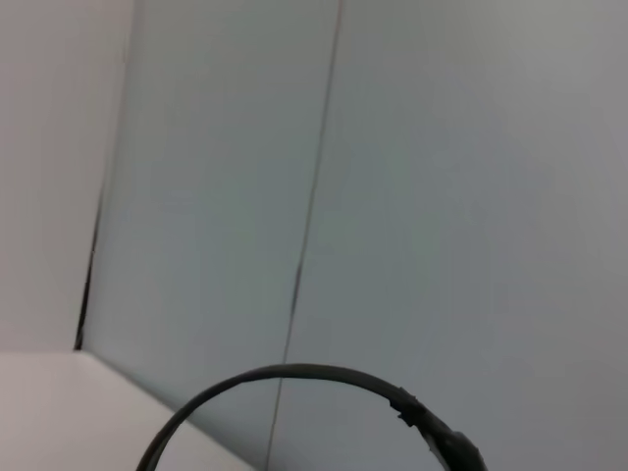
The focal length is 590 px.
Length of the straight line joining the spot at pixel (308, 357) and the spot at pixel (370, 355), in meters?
Somewhere around 0.074 m.

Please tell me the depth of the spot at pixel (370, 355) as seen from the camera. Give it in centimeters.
Its depth is about 50.0 cm.

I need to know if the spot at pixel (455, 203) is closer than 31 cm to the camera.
Nope

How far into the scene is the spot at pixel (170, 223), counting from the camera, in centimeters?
About 70.6 cm.

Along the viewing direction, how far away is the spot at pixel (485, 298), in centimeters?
Roughly 43.1 cm.

